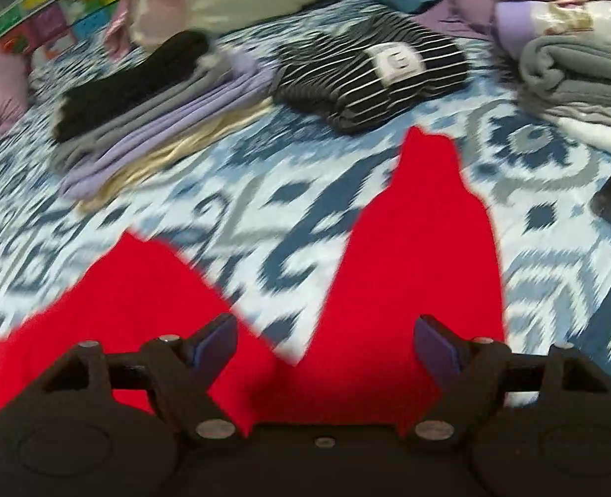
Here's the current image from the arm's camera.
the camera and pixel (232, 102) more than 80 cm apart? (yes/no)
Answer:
No.
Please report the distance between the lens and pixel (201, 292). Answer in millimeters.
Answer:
Approximately 271 mm.
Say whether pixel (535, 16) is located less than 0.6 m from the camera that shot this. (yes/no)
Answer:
Yes.
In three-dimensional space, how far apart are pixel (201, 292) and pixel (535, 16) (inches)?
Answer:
Approximately 15.6 in.
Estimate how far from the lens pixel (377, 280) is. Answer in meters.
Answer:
Approximately 0.237 m.
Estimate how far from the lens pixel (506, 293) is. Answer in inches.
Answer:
Approximately 8.5 in.
